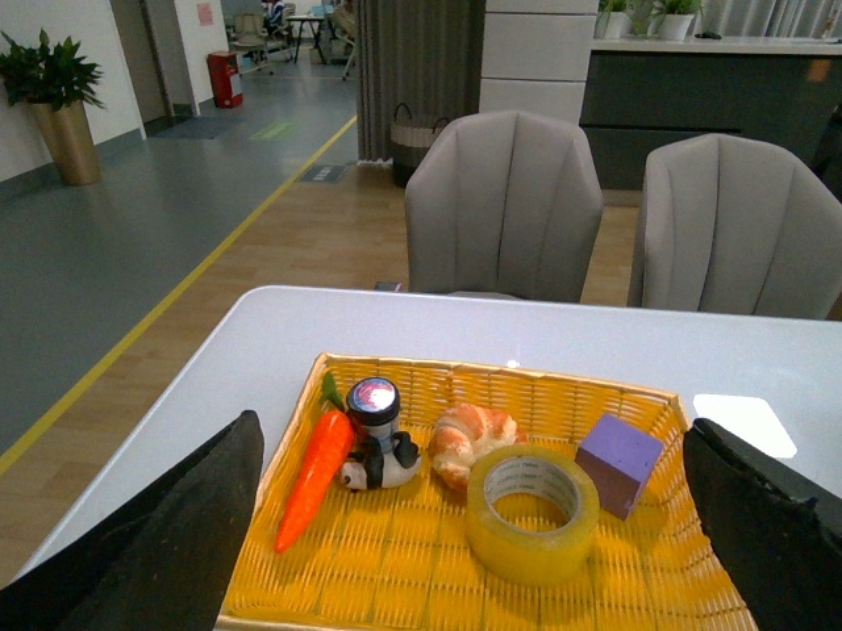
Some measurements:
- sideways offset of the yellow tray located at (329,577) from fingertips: 3.2 inches left
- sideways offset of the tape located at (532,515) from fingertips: 3.7 inches right
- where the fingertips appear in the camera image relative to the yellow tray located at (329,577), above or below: above
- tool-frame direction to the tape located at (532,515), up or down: down
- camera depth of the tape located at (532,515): 18.6 inches
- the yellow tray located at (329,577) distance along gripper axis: 7.2 inches
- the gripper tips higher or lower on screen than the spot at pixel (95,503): higher
